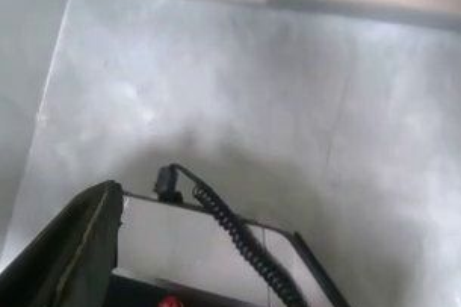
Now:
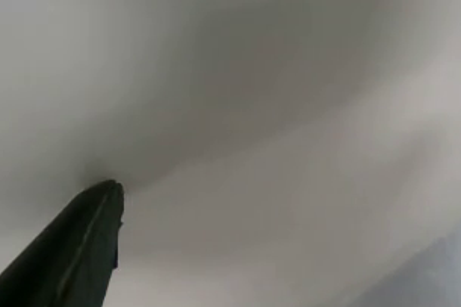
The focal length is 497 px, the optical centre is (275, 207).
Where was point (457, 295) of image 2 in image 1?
out of view
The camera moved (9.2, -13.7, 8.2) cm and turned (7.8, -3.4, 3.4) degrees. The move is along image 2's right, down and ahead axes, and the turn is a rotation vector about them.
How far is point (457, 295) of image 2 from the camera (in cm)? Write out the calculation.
Match in image 1: out of view, so can't triangulate
Depth ≈ 66.6 cm
